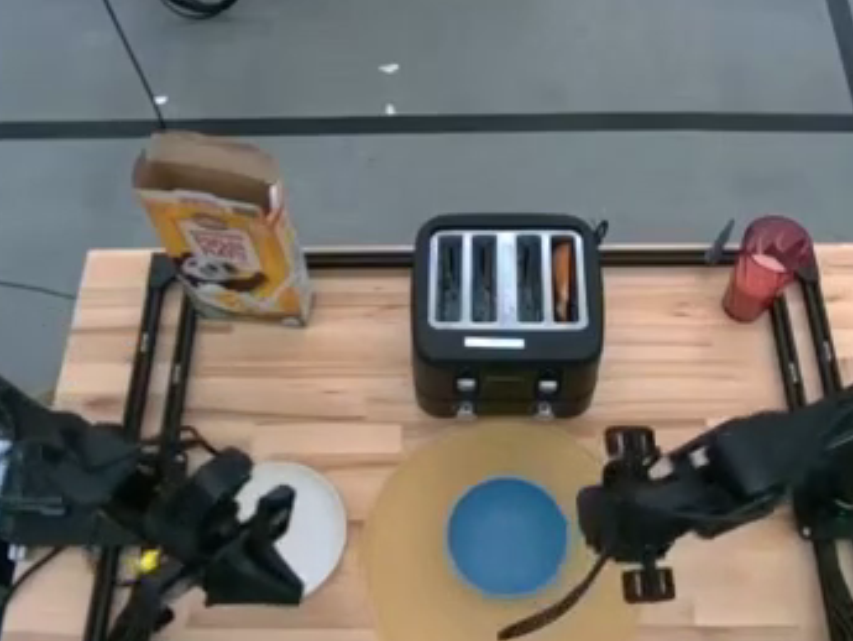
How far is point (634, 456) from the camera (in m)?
0.82
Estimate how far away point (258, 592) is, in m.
0.66
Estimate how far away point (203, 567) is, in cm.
64.6
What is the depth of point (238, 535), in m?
0.70
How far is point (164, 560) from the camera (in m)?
0.62
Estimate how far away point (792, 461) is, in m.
0.65
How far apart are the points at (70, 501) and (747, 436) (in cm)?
58.5
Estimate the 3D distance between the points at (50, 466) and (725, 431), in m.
0.55
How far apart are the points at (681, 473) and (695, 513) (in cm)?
3.7
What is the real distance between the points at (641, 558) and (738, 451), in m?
0.20
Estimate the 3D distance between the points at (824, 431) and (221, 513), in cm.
51.9
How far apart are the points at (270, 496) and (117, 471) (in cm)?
14.1
